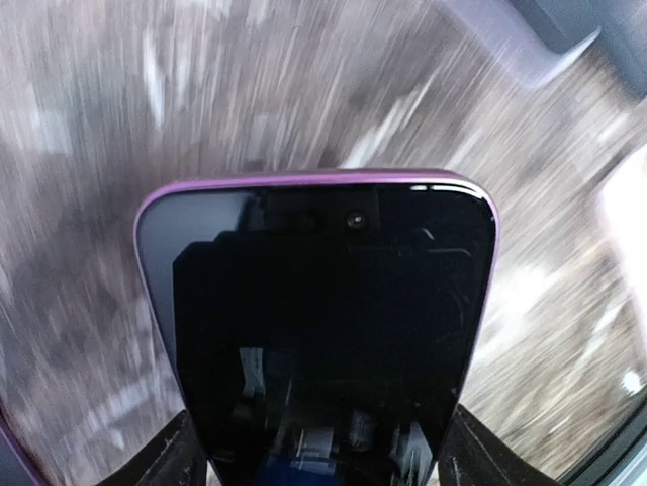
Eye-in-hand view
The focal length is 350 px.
Query: How far off is pixel [499, 95] from whoever took this picture? Use millimeters. Leave out the unit.
Result: 170
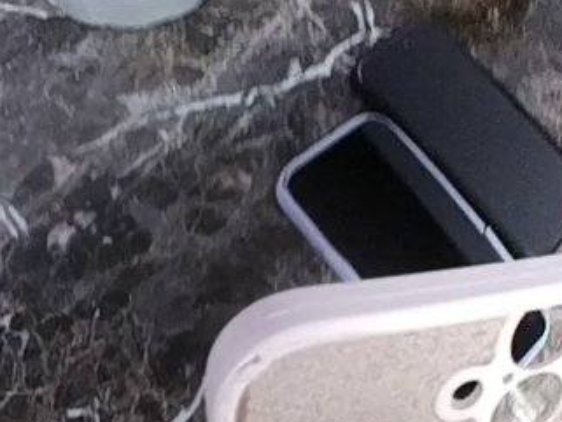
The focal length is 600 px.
Query: How far off is pixel [473, 4] from whoever took this picture? Use millimeters. Leave out the unit.
Result: 378
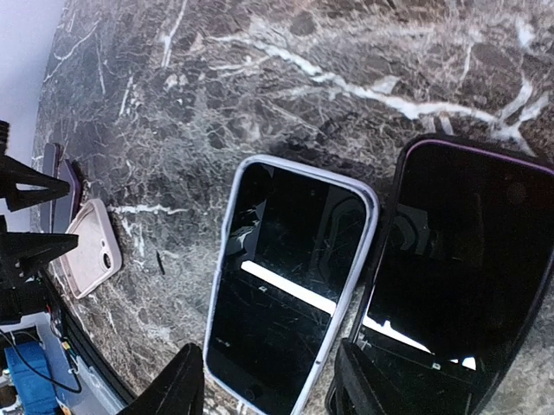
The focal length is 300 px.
Query: How far off is pixel [48, 174] from whoever took this picture? Use millimeters. Leave out the unit.
Result: 367
